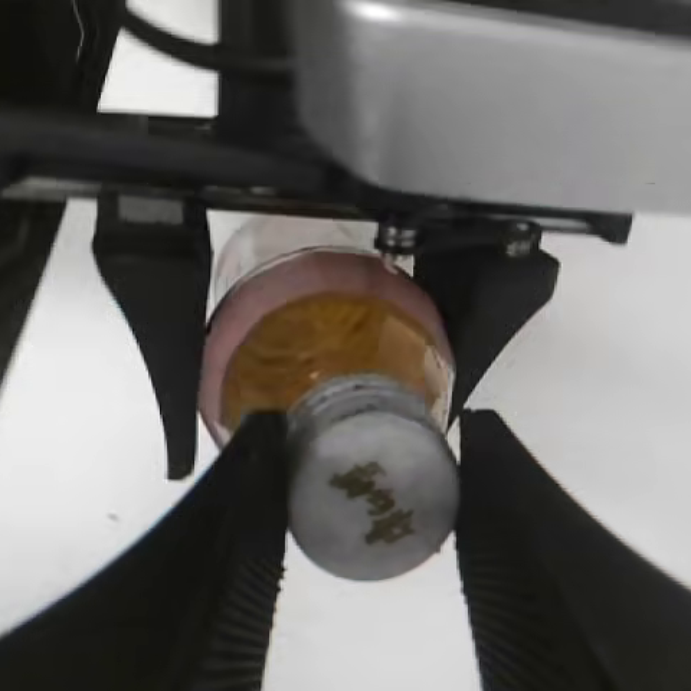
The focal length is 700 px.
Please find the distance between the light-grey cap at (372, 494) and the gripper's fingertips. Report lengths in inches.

around 0.5 inches

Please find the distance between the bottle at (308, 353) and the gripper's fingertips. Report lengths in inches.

around 1.3 inches

